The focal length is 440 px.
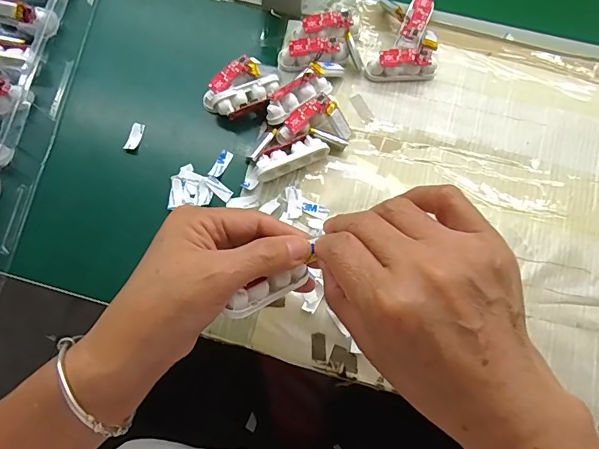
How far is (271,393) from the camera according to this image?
725 millimetres

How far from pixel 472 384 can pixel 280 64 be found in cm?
31.1

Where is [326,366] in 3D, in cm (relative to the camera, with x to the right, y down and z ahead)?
(2.0, 10.5, 32.6)

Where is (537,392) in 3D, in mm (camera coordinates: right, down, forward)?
(107, 75, 200)

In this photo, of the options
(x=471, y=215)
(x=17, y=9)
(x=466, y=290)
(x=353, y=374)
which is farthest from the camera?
(x=17, y=9)

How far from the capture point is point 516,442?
19.5 cm

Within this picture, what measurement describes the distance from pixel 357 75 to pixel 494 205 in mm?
163

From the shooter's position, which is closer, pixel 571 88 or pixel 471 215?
pixel 471 215

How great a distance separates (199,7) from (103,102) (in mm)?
132

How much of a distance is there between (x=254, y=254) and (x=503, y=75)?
301 millimetres

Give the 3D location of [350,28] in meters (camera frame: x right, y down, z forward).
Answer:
(0.045, -0.174, 0.386)

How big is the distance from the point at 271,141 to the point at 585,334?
0.931 ft

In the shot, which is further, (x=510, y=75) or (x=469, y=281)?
(x=510, y=75)

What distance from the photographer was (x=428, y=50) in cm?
37.8

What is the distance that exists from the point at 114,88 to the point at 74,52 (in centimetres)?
5.5

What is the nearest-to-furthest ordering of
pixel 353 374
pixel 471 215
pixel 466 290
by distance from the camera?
pixel 466 290, pixel 471 215, pixel 353 374

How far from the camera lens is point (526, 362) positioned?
20.3cm

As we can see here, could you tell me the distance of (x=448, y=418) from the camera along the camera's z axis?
20.4cm

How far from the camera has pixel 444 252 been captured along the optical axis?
19.7 centimetres

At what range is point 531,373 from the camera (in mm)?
202

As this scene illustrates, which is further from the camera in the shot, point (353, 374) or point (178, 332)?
point (353, 374)

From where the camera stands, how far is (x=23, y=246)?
345mm

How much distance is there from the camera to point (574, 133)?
0.38 metres
